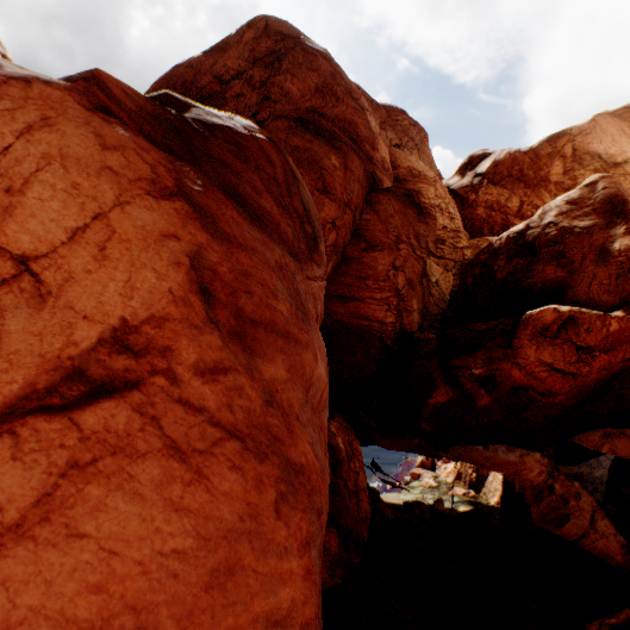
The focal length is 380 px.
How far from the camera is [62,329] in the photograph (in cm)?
618

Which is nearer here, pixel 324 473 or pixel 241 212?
pixel 324 473

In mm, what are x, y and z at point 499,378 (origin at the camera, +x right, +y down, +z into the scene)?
(7855, 2645, 16756)

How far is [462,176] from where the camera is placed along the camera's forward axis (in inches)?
1436

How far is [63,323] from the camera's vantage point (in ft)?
20.5

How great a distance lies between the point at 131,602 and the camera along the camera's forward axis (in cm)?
538

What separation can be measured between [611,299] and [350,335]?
11.6 metres

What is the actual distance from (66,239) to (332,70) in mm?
24167

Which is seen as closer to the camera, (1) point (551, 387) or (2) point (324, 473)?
(2) point (324, 473)

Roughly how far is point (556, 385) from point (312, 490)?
41.6 ft

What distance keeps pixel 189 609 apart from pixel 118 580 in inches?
47.2

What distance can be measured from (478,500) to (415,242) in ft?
115

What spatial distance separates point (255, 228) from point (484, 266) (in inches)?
623

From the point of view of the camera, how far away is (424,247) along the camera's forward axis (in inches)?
950

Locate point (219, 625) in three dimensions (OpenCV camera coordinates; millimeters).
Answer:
(-1476, 4739, 6038)

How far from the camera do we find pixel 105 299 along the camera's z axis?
6.57 m

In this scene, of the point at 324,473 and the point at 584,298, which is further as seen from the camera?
the point at 584,298

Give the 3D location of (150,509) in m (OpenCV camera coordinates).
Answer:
(-2.50, 2.92, 5.85)

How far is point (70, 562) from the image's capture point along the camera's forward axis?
5082 millimetres

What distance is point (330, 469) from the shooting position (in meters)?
16.1

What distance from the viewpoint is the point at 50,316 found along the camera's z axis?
6216 mm

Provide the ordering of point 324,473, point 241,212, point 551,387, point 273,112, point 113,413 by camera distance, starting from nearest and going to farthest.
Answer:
point 113,413
point 324,473
point 241,212
point 551,387
point 273,112

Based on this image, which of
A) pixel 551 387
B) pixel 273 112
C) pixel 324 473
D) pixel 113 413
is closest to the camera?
pixel 113 413
